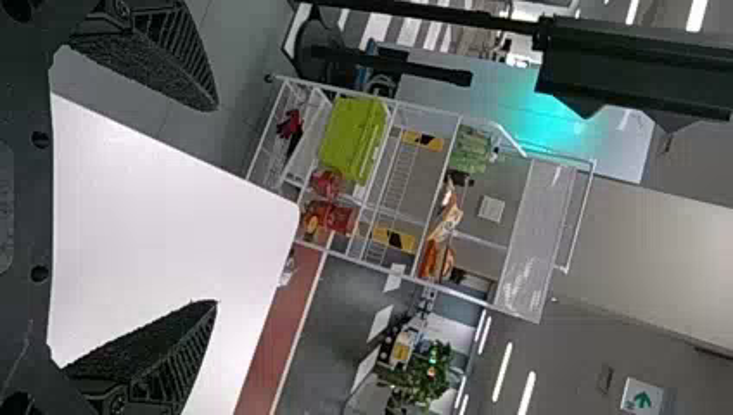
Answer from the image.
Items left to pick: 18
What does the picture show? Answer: A tilted view past dark gripper fingers shows a white surface, a wire shelf rack holding colourful items, and a leafy plant in an indoor space.
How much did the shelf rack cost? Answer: Can't tell from the photo.
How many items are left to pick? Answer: 18 items
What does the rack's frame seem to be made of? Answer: It seems to be made of white-coated metal.
Can you estimate how far the point at (329,358) is from the leafy plant at (427,370)? No need to be exact. Answer: Approx. 539 centimeters
distance from camera to the leafy plant at (427,370)? No need to be exact. Answer: Approx. 897 centimeters
